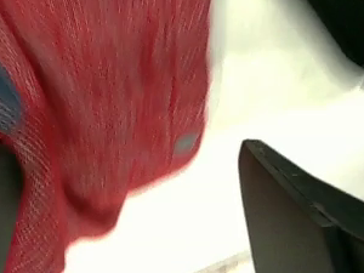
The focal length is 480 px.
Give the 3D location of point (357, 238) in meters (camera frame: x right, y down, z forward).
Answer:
(0.026, 0.015, 0.074)

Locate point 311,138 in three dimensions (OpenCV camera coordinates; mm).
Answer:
(109, 1, 413)

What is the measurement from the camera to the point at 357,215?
8.8 cm

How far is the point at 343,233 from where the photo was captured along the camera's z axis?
0.256ft

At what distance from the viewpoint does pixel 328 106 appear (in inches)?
16.05

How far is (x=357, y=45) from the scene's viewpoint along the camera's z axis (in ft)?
0.509

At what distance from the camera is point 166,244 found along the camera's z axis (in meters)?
0.398

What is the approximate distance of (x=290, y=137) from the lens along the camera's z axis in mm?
405

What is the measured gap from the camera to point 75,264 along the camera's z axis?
37.6 centimetres

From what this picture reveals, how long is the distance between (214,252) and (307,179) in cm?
32.0

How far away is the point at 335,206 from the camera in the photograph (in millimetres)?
93

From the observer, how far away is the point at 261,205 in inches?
4.88

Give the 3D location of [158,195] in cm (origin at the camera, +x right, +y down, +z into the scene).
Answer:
(-1.9, 4.6, 38.1)
